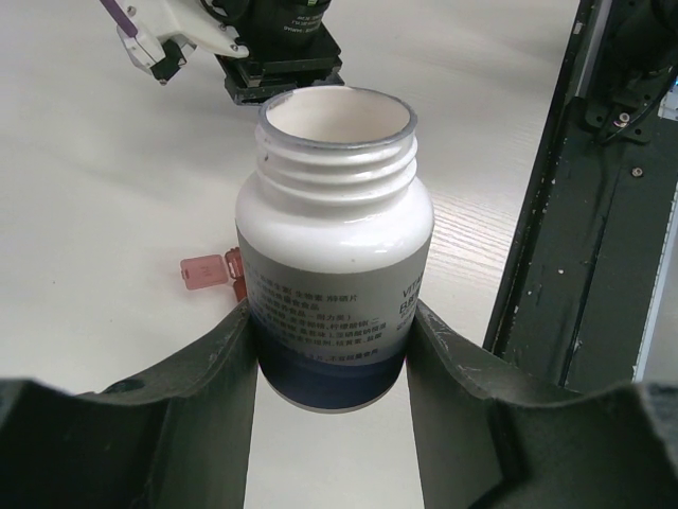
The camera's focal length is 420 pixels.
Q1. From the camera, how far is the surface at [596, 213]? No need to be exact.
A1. approx. 41 centimetres

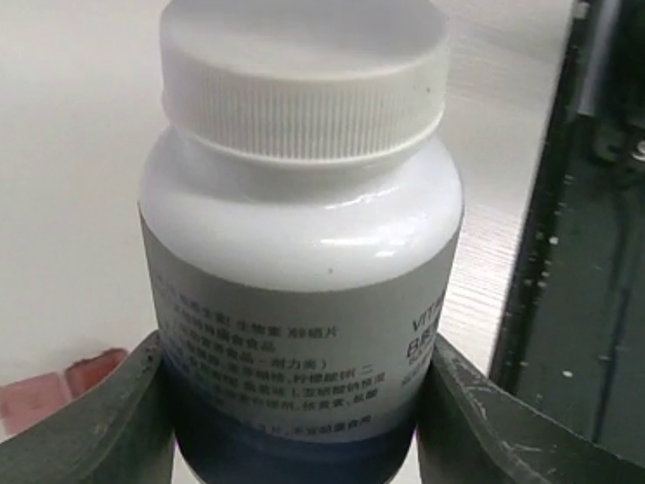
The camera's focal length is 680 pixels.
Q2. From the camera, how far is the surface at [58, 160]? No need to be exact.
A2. approx. 45 centimetres

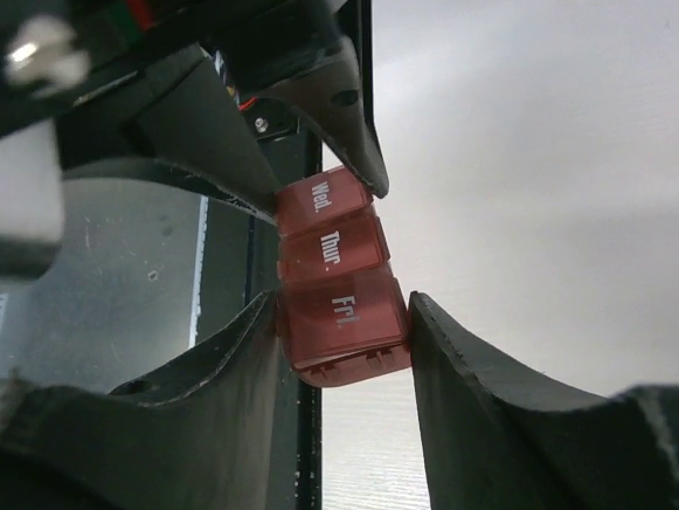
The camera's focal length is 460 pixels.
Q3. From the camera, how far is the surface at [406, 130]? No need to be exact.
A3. approx. 41 centimetres

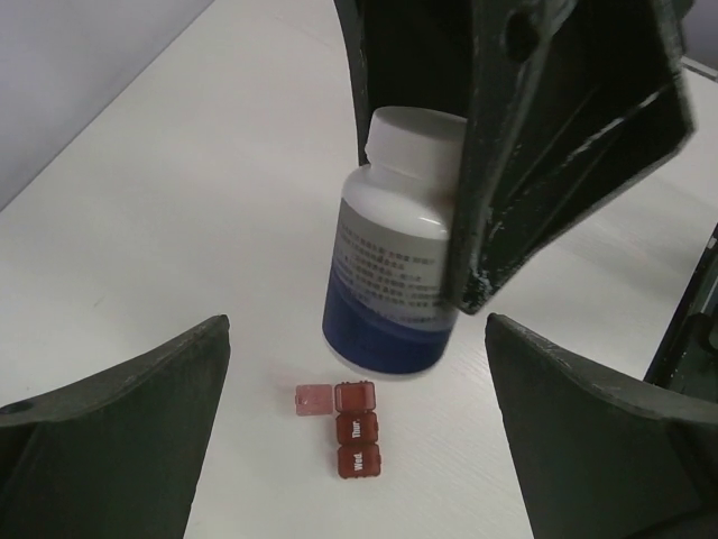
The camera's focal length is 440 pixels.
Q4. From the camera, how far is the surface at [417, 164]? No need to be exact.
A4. approx. 13 centimetres

